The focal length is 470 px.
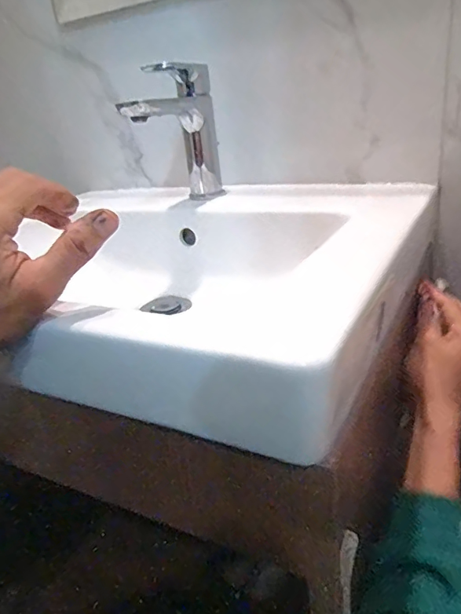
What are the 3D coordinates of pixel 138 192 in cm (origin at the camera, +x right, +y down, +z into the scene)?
(-13.8, -17.2, 70.7)

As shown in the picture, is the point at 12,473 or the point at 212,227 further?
the point at 212,227

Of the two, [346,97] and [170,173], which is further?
[170,173]

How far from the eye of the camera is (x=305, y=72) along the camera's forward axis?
59.3 centimetres

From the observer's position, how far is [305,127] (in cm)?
61.7

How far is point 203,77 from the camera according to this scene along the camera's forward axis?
0.545 metres

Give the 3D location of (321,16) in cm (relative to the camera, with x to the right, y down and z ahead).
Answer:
(10.7, -34.1, 55.5)

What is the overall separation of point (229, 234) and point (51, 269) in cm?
30.8

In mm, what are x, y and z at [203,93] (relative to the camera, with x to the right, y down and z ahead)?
(-32, -253, 559)

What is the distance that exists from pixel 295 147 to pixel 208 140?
127 mm

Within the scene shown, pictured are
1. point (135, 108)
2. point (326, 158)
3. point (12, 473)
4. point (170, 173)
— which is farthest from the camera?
point (170, 173)

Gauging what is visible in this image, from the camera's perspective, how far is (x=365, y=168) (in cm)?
58.2

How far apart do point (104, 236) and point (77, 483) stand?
21.4 cm

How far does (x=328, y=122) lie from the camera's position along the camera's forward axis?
1.958 ft

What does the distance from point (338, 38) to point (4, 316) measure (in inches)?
19.47

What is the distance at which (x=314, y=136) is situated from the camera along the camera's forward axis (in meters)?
0.614

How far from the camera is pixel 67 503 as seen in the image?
0.379m

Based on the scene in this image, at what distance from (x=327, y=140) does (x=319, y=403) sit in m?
0.462

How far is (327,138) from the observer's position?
1.979 ft

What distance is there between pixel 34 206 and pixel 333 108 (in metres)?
0.426

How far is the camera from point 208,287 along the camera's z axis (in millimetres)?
592

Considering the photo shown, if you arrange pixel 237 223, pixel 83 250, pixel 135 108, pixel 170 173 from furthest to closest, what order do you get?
pixel 170 173 > pixel 237 223 > pixel 135 108 > pixel 83 250

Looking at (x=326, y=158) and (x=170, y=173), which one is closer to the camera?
(x=326, y=158)
